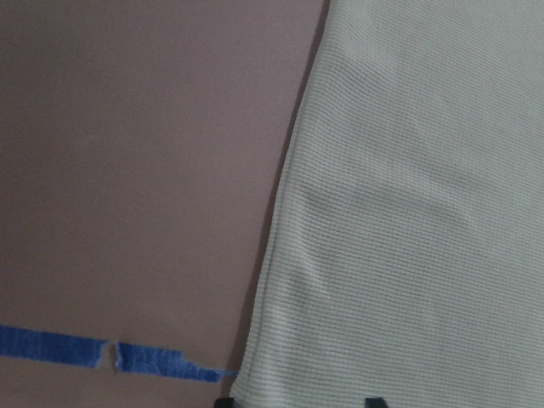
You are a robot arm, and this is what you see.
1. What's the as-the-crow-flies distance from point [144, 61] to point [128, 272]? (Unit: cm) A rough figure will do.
9 centimetres
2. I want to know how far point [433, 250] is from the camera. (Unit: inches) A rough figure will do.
8 inches
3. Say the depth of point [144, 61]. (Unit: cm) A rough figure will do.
16 centimetres
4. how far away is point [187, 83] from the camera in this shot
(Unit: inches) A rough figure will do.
7 inches
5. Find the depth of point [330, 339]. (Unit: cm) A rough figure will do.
17 centimetres
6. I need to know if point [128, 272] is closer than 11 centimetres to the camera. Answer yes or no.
No
